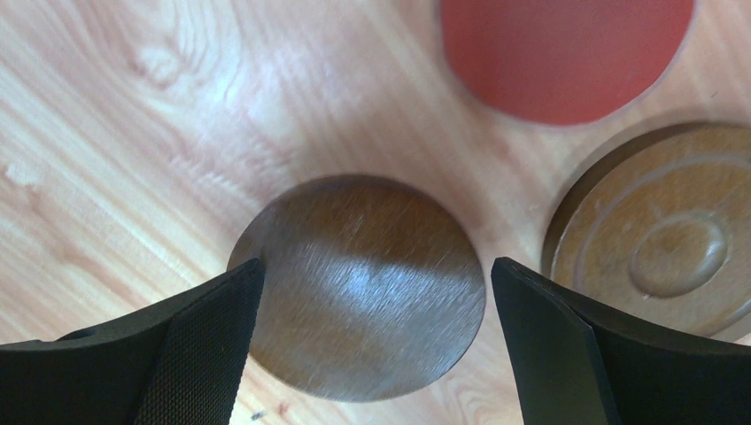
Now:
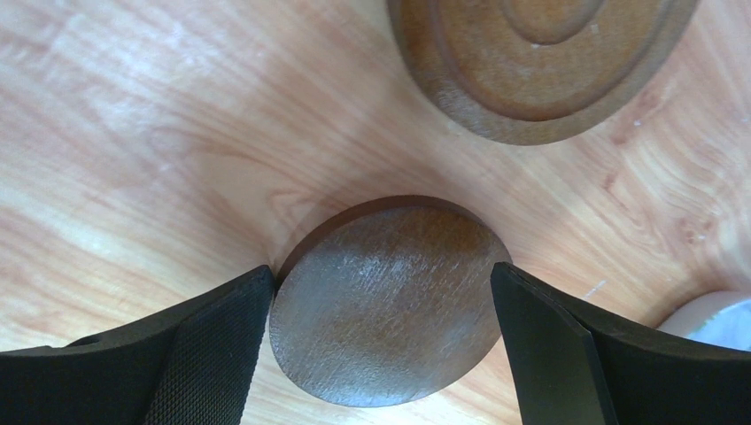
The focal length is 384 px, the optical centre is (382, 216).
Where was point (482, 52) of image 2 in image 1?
[604, 292]
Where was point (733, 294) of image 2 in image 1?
out of view
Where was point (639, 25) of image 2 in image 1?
[735, 300]
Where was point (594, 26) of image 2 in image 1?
[696, 293]
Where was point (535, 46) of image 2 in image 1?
[645, 296]
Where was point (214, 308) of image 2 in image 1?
on the gripper
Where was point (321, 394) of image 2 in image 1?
out of view
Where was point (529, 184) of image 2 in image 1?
hidden
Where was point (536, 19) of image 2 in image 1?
[651, 279]
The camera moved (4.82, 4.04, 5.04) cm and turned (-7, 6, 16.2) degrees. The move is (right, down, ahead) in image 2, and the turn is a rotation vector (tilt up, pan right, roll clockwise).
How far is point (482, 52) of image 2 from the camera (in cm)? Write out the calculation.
Same point in image 1: (604, 292)
Lens distortion: small
Without the rotation = (604, 292) rotated by (7, -6, -16.2) degrees = (557, 187)
Disparity in y = 187 - 52 = 135 px
Pixels from centre = 187 - 216 = -29 px
Depth = (focal length × move down - pixels from centre × move ahead) / disparity = (384 × 4.04 - (-29) × 5.04) / 135 = (1551.36 - (-146.16)) / 135 = 1697.52 / 135 = 12.6 cm
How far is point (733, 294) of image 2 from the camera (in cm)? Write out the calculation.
Same point in image 1: out of view, so can't triangulate
Depth by eye ≈ 21.6 cm
